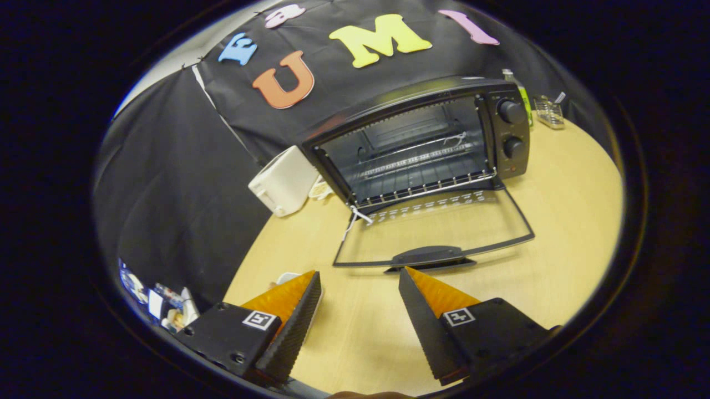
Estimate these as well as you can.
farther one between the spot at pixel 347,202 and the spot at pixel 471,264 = the spot at pixel 347,202
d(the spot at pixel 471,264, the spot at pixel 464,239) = 0.044 metres
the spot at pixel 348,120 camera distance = 0.215 metres
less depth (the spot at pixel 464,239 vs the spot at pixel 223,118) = the spot at pixel 464,239
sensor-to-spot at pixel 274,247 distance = 0.426 metres
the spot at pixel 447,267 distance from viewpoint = 0.193 metres
